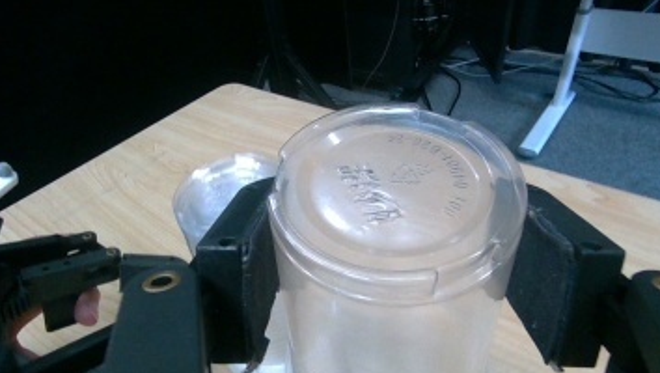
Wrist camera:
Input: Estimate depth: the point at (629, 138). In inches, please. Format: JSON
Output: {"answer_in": 55.3}
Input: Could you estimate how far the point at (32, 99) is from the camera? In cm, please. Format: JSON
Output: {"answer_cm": 109.2}
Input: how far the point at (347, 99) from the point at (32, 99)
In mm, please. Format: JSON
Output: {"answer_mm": 1093}
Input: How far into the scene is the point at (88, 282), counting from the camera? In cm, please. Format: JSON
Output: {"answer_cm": 24.3}
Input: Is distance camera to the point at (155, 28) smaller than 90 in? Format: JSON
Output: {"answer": true}
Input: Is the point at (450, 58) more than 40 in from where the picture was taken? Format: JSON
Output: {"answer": true}
